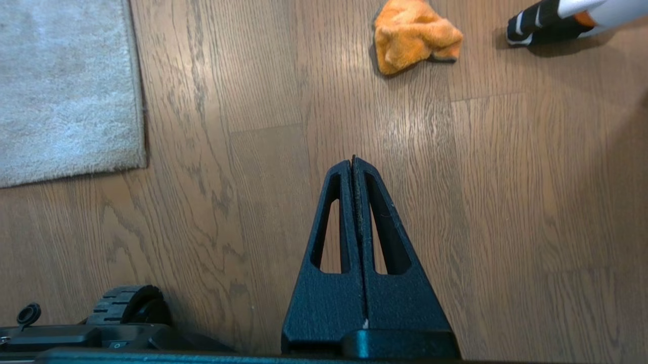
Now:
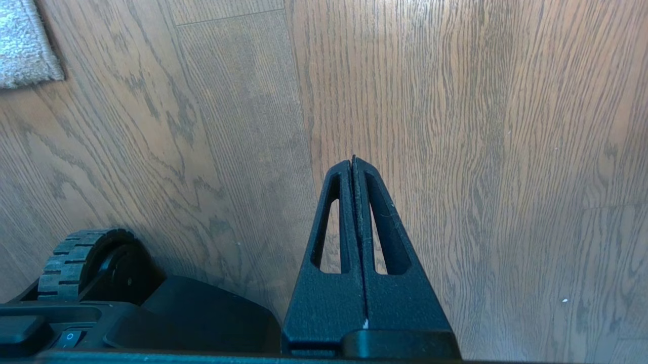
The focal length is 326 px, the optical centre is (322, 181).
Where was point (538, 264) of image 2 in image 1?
[523, 331]
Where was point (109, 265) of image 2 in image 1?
[145, 311]
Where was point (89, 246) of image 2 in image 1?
[133, 292]
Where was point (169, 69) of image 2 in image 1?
[220, 161]
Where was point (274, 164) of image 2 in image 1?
[288, 232]
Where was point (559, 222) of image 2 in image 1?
[529, 286]
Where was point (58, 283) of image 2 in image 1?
[104, 319]
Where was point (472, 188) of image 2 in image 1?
[448, 253]
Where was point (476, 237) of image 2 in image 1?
[460, 301]
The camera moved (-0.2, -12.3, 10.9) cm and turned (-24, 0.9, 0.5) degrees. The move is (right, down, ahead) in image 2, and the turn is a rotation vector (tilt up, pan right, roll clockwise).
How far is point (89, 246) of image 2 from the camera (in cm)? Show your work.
Same point in image 1: (133, 292)
Lens distortion: small
Corrected for the turn = (133, 292) rotated by (24, -0.9, -0.5) degrees = (136, 153)
Shift in y = 153 - 246 = -93 px
Pixels from centre = 153 - 181 = -28 px
Depth = (focal length * move down - pixels from centre * move ahead) / shift = (326 * (-12.3) - (-28) * 10.9) / (-93) = (-4009.8 - (-305.2)) / (-93) = -3704.6 / (-93) = 39.8 cm
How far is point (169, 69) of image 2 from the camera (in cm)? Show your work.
Same point in image 1: (220, 161)
Lens distortion: small
Corrected for the turn = (220, 161) rotated by (24, -0.9, -0.5) degrees = (200, 12)
Shift in y = 12 - 69 = -57 px
Pixels from centre = 12 - 181 = -169 px
Depth = (focal length * move down - pixels from centre * move ahead) / shift = (326 * (-12.3) - (-169) * 10.9) / (-57) = (-4009.8 - (-1842.1)) / (-57) = -2167.7 / (-57) = 38.0 cm
